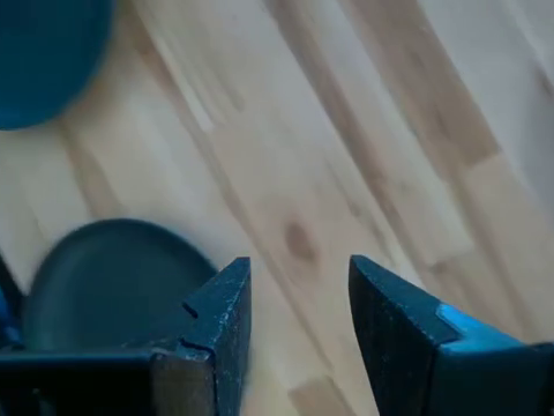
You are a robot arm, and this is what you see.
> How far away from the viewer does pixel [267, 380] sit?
That's 11.9 in.
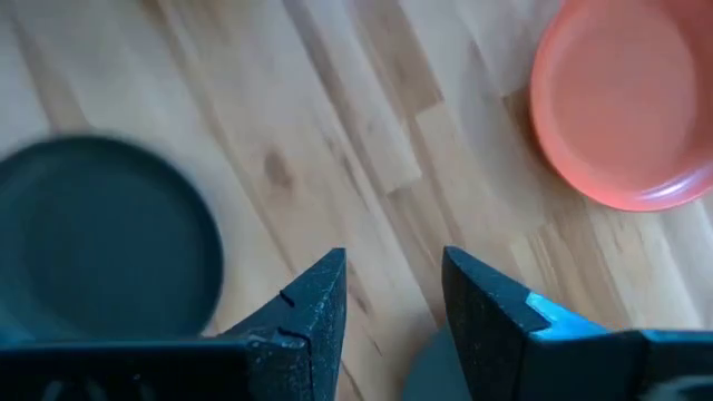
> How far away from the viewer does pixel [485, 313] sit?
That's 3.0 in.
